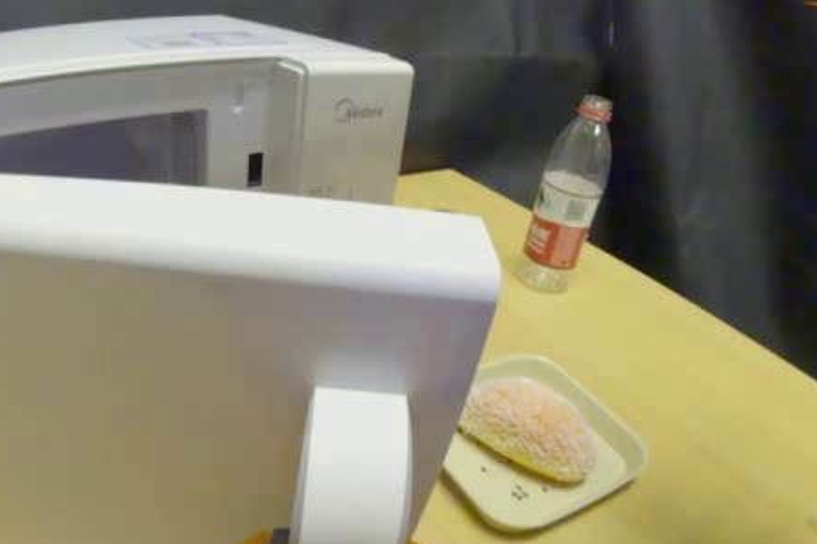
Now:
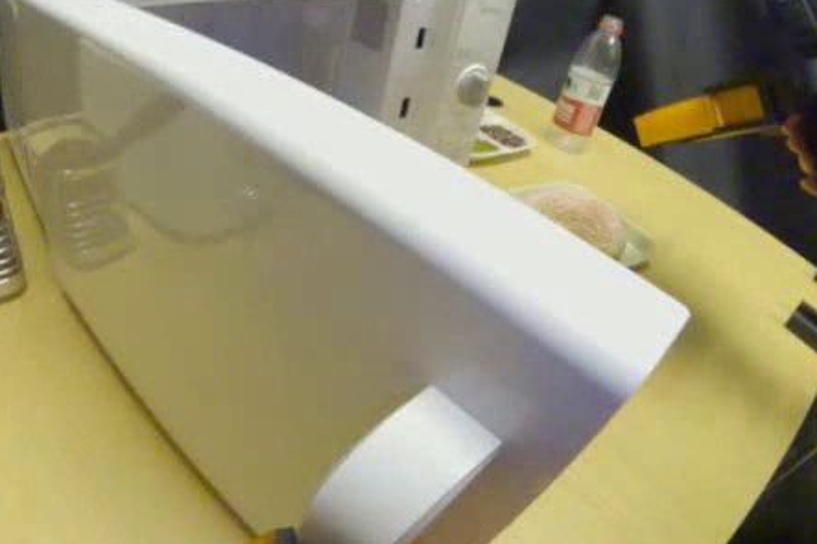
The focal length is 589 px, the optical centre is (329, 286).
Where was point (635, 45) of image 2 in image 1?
[640, 134]
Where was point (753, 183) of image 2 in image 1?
[792, 305]
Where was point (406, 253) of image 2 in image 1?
moved
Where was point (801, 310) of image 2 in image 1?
out of view
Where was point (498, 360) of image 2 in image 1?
moved
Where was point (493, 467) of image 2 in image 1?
moved
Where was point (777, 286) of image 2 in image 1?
out of view
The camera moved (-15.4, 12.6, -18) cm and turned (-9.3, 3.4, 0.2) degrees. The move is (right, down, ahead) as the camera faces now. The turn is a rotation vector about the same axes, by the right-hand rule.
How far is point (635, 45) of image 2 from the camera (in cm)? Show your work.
In image 1: (640, 134)
Lens distortion: too large to triangulate
Depth by eye ≈ 105.3 cm
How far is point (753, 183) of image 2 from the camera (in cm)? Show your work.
In image 1: (792, 305)
Lens distortion: too large to triangulate
Depth by eye ≈ 103.7 cm
